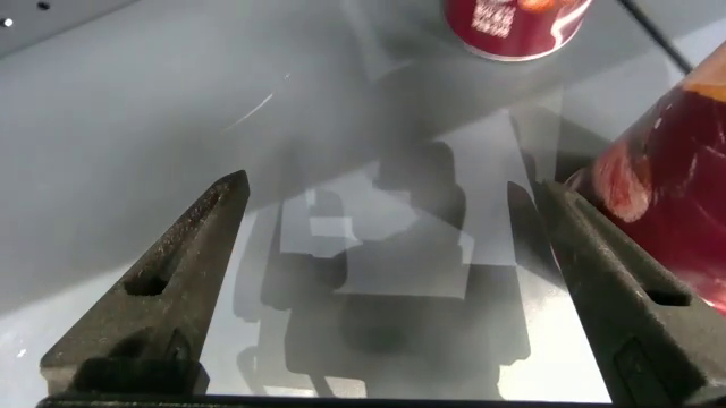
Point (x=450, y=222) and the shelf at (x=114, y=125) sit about 199 millimetres from each other.
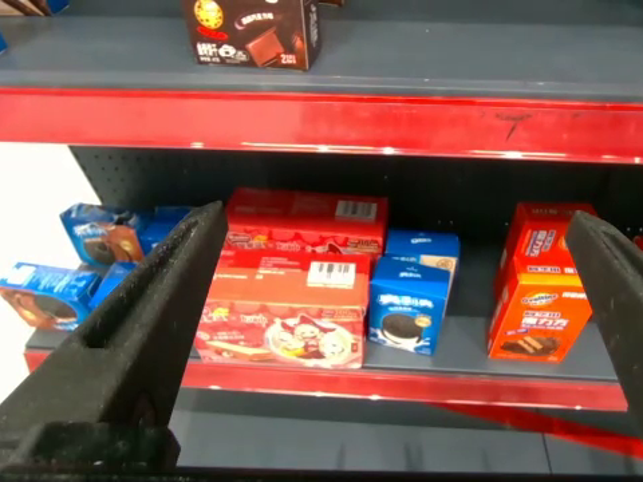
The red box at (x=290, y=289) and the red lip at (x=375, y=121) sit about 278 millimetres from each other.
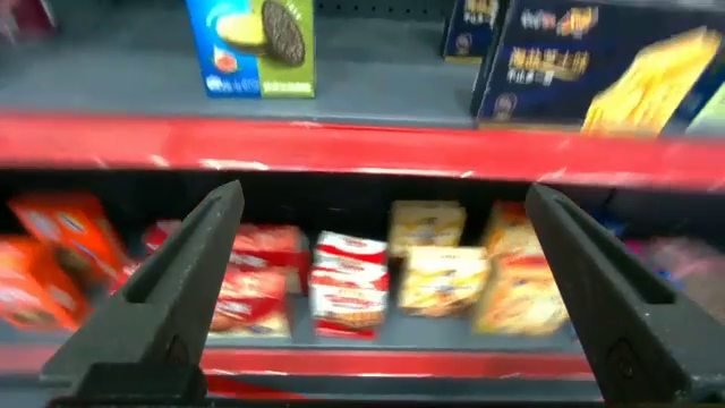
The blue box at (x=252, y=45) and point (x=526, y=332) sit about 658 millimetres from each other.
